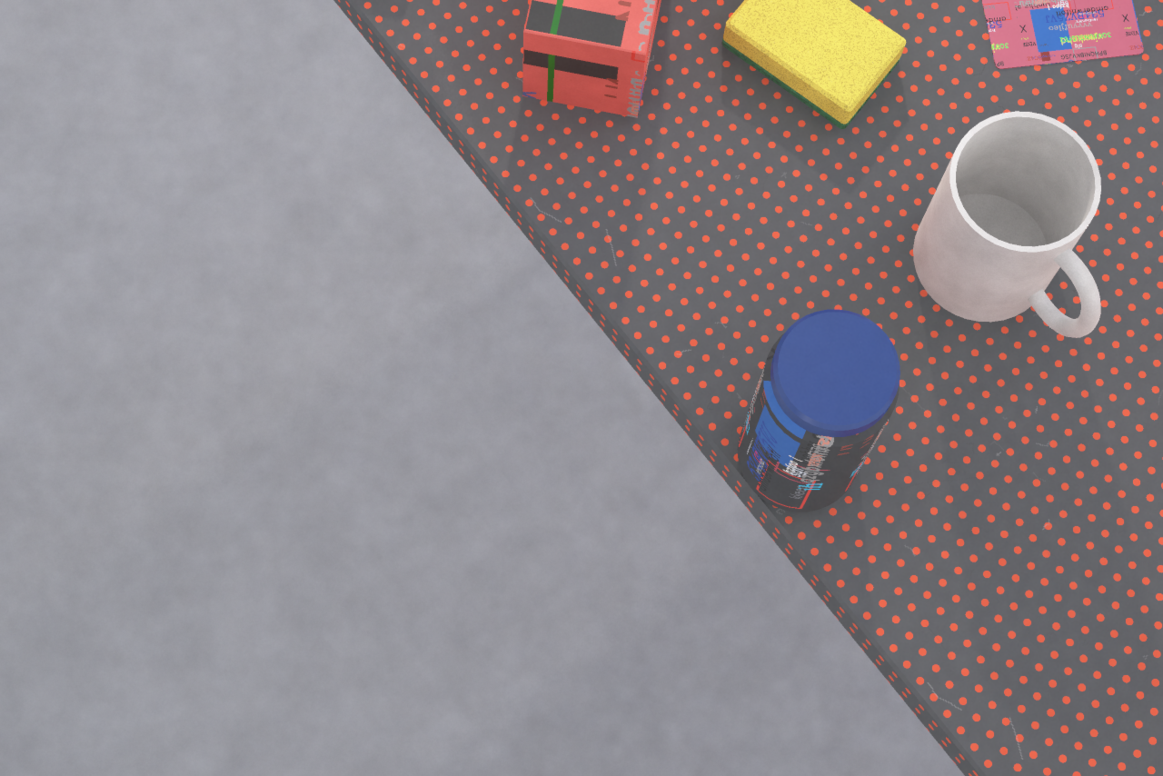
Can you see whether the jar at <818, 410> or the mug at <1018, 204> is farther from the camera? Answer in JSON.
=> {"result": "mug"}
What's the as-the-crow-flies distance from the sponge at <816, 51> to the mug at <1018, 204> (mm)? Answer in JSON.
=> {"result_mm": 140}
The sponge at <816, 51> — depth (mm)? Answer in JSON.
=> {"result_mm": 1213}
